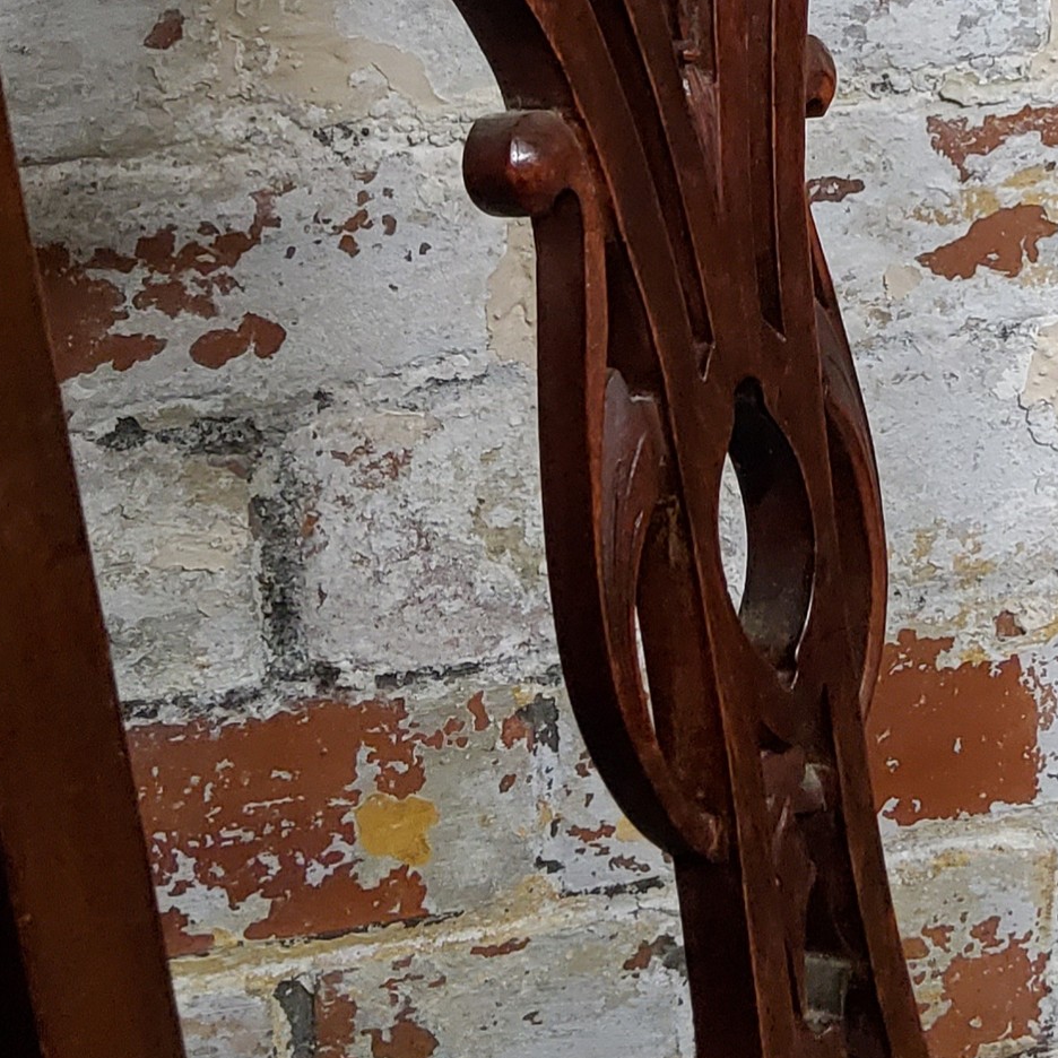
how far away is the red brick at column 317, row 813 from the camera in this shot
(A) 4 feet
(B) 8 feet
(A)
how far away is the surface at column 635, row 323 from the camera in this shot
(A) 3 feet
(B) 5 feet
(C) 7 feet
(A)
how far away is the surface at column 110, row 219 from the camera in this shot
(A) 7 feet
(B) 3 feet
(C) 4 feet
(C)
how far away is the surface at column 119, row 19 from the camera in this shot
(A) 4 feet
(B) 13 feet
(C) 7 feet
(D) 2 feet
(A)
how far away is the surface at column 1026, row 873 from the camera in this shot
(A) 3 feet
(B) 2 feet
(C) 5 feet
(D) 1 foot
(C)
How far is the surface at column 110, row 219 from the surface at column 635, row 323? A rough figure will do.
1 foot
